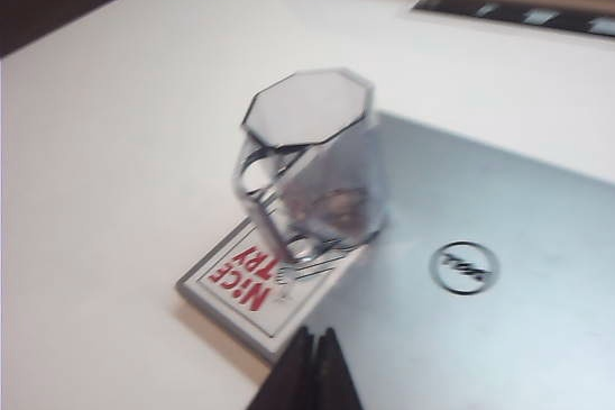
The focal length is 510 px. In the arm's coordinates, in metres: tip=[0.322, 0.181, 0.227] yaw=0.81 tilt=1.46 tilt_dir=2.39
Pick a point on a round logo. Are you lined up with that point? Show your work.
Round logo: at (461, 267)
Where the gripper would land if lowered vertically: below the image
Gap right in the image ≈ 0.044 m
Gap up in the image ≈ 0.159 m
Image right, in the arm's axes = (cos(yaw), sin(yaw)) = (cos(0.81), sin(0.81)) = (0.689, 0.724)
Image up, in the arm's axes = (-sin(yaw), cos(yaw)) = (-0.724, 0.689)
Move = gap right × image right + gap up × image up = 0.044 × (0.689, 0.724) + 0.159 × (-0.724, 0.689) = (-0.085, 0.141) m
Target = tip + move = (0.322, 0.181) + (-0.085, 0.141) = (0.237, 0.322) m
Distance to move = √((-0.085)² + 0.141²) = 0.165 m
Lined up (within 0.02 m)? 0.165 ≥ 0.02, so no
